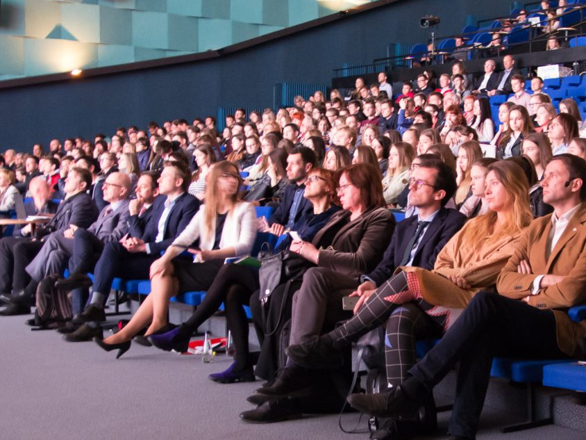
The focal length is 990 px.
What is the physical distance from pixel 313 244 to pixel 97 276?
1.81 metres

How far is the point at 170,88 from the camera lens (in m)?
15.8

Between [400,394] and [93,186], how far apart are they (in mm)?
5899

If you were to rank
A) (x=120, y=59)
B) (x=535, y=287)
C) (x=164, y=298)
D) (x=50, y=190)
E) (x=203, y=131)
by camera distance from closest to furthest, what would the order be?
(x=535, y=287) < (x=164, y=298) < (x=50, y=190) < (x=203, y=131) < (x=120, y=59)

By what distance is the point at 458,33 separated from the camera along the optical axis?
692 inches

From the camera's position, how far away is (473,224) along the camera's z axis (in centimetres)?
385

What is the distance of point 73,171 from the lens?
682 centimetres

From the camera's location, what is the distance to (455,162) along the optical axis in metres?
6.36

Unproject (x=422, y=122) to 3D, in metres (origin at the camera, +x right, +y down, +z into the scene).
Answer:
(1.20, -0.90, 9.11)

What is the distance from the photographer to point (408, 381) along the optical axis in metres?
3.20

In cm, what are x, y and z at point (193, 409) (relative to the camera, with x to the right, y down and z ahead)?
(-38, 74, 389)

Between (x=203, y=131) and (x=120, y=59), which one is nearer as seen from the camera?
(x=203, y=131)

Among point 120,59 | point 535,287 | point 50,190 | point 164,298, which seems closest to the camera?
point 535,287

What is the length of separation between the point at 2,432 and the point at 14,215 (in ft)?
18.0

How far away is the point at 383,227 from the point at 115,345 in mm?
1572

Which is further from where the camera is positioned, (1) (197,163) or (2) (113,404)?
(1) (197,163)

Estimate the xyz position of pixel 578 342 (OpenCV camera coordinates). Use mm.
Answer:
(973, 416, 3264)

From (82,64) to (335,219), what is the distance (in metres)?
11.5

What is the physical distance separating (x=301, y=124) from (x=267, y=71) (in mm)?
5921

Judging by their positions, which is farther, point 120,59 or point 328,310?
point 120,59

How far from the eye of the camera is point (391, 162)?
21.6 ft

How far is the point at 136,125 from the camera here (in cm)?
1561

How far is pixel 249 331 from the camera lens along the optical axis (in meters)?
5.16
